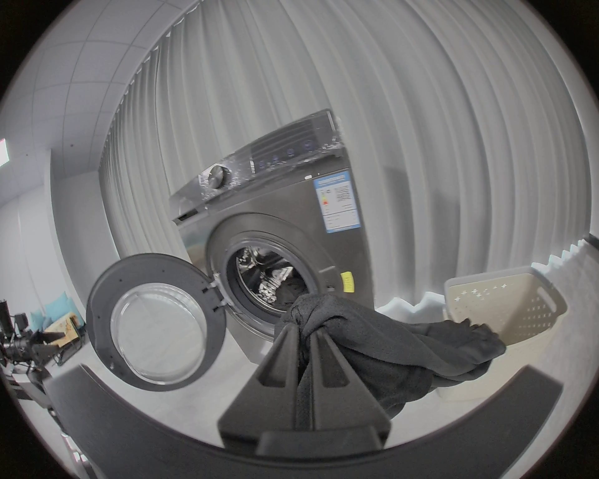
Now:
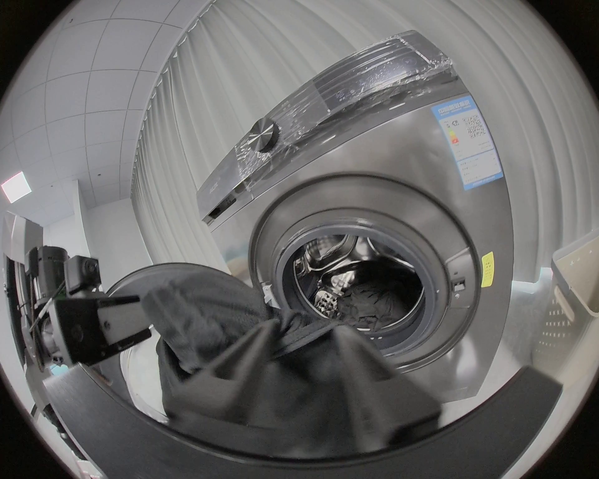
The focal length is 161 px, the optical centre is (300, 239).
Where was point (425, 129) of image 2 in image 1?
[308, 194]
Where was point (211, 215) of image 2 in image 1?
[179, 218]
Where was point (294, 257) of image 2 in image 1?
[235, 256]
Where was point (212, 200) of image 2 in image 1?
[181, 209]
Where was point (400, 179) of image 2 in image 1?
[290, 221]
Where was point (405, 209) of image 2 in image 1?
[293, 238]
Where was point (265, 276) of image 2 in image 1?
[215, 266]
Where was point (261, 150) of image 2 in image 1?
[215, 187]
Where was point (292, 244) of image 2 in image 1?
[232, 248]
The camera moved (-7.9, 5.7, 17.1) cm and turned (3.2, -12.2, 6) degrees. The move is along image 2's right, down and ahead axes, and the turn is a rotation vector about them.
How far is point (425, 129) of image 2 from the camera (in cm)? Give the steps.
Same point in image 1: (308, 194)
Lens distortion: too large to triangulate
Depth ≈ 14.3 cm
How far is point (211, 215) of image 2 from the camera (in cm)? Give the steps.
Same point in image 1: (179, 218)
Lens distortion: too large to triangulate
Depth ≈ 39.0 cm
